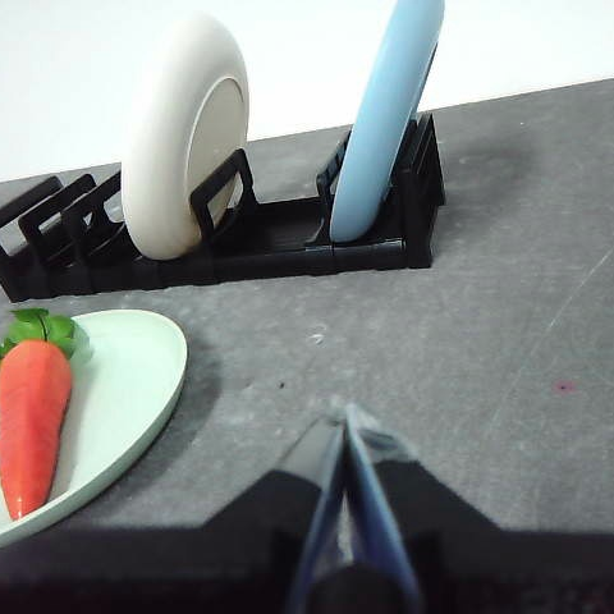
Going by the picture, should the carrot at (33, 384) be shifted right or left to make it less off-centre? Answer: right
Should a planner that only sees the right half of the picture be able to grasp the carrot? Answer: no
